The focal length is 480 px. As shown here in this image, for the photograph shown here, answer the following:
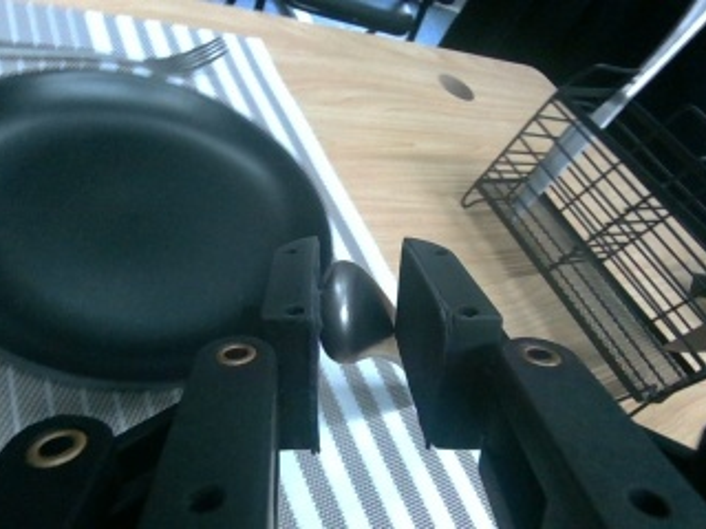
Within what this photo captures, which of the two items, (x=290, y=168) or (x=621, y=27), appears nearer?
(x=290, y=168)

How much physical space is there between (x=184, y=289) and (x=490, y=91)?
508mm

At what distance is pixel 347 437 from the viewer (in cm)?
24.7

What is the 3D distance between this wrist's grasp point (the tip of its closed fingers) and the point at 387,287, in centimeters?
21.2

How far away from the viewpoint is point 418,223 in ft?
1.260

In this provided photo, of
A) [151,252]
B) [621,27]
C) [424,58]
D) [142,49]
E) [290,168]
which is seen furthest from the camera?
[621,27]

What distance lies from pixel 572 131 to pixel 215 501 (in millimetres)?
396

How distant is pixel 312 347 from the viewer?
76 millimetres

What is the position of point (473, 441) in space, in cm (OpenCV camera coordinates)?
(2.1, 3.1, 8.5)

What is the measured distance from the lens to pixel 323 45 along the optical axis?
0.495 meters

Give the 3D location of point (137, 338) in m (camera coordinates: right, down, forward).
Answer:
(-0.100, 0.034, 0.215)

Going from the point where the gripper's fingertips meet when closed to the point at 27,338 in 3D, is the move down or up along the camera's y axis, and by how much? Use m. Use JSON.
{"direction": "down", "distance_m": 0.023}

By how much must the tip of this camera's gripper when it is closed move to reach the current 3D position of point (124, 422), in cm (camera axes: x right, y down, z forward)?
(-10.0, 6.1, 8.6)

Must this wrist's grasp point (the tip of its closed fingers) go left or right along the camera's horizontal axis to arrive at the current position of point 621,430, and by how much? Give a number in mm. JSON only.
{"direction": "right", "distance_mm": 30}

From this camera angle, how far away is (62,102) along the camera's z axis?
26.3 cm

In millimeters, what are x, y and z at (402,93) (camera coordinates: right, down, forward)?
(51, -179, 507)

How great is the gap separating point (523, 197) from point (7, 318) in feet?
1.186

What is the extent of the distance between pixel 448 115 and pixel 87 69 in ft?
1.200

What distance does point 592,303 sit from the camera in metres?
0.417

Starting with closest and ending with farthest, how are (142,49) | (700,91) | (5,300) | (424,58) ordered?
(5,300) → (142,49) → (424,58) → (700,91)

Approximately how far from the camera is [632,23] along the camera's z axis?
1.407 m

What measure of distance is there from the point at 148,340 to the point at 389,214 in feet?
0.697

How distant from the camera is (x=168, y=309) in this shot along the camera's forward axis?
233mm

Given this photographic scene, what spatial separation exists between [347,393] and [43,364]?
5.84 inches

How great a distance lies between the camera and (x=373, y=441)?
25.2cm

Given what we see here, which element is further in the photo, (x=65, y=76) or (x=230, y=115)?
(x=230, y=115)

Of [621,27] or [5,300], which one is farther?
[621,27]
